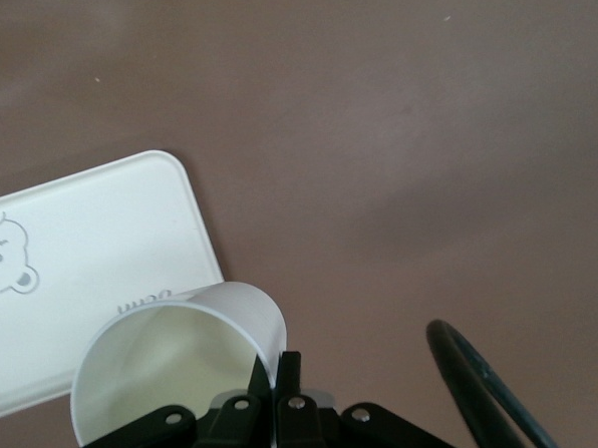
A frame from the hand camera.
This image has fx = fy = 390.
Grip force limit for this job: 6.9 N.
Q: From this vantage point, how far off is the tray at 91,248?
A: 0.42 m
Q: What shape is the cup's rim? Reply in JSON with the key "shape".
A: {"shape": "round"}
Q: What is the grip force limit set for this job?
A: The grip force limit is 6.9 N.
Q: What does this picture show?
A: A black gripper holds a white cup by its rim above a brown surface, next to a white tray-like object with a cartoon bear on it and a dark curved cable-like object.
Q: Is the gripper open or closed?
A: Closed on the cup's rim
